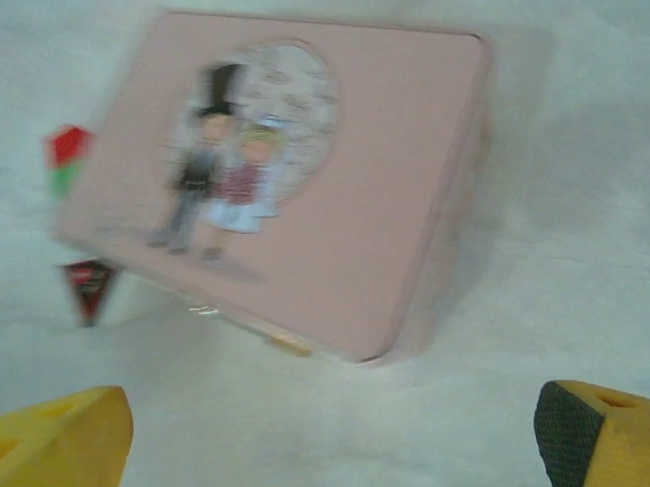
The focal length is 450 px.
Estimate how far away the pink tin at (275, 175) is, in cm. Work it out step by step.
Actual size ≈ 17.7 cm
Endpoints: (231, 317), (323, 23)
Size in the image = √((323 - 231)² + (317 - 23)²) = 308 px
Depth = focal length × actual size / size in the image = 450 × 17.7 / 308 = 25.9 cm
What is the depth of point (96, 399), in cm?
8.3
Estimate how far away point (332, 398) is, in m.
0.287
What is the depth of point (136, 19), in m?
0.462
